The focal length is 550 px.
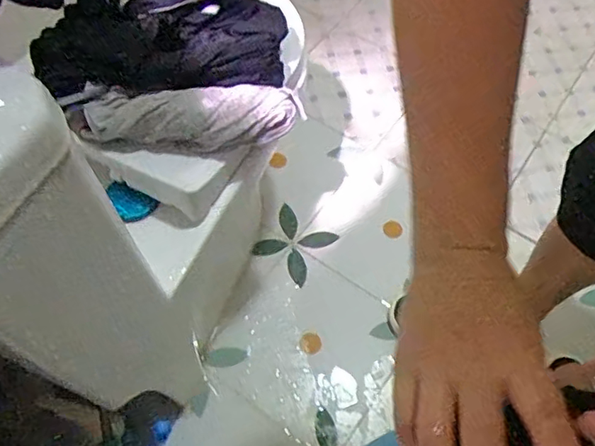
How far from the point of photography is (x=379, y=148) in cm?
124.2

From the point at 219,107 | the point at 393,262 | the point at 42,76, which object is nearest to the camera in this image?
the point at 219,107

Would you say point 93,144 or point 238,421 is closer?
point 93,144

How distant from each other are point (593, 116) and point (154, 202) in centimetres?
109.1

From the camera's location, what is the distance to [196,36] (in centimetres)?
71.8

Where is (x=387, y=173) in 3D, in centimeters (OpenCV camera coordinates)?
(20.0, -11.0, 120.5)

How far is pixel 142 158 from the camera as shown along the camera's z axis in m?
0.66

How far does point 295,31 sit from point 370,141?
503 millimetres

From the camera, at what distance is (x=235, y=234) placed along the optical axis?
109.0cm

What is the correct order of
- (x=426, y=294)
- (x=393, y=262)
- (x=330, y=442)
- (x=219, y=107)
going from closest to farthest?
1. (x=426, y=294)
2. (x=219, y=107)
3. (x=330, y=442)
4. (x=393, y=262)

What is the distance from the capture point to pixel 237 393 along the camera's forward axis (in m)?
0.96

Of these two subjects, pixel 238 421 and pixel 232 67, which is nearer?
pixel 232 67

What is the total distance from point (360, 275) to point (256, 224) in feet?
0.76

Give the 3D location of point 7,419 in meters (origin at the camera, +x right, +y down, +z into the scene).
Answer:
(-0.372, 0.252, 0.707)

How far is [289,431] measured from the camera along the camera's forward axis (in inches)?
36.87

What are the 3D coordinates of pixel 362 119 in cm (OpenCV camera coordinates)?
(15.1, -24.1, 126.8)

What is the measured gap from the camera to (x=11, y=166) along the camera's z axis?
0.33 meters

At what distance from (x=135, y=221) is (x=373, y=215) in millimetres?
589

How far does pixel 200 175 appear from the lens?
2.162 ft

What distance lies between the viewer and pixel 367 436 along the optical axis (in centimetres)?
93.2

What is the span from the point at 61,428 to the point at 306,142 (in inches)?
29.51

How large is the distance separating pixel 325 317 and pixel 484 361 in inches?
29.86
